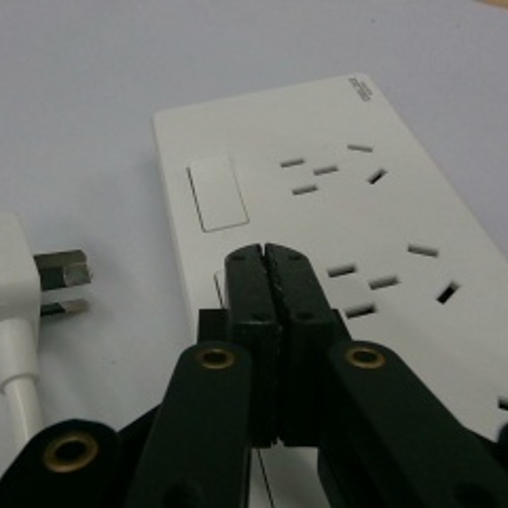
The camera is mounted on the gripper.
Within the frame, could more equal-width items be lined up side by side to the left of the white plug located at (x=3, y=278) than to its right?
=> no
If the white plug located at (x=3, y=278) were shoved to the right across the picture, would it head toward the middle or the edge?
=> the middle
Suppose a detector swapped the horizontal pixel positions of the white power strip located at (x=367, y=244) and the rocker switch located at (x=216, y=193), with x growing rightward. Would the x-value it gives the rocker switch located at (x=216, y=193) be too small or too large?
=> too large
Which way could the white power strip located at (x=367, y=244) slide in the image and risk hitting the rocker switch located at (x=216, y=193), left or right?
=> left
For a loop over y counting up from 0 in top-left-origin pixel coordinates, which is reached first, the rocker switch located at (x=216, y=193) or the white plug located at (x=3, y=278)?
=> the rocker switch
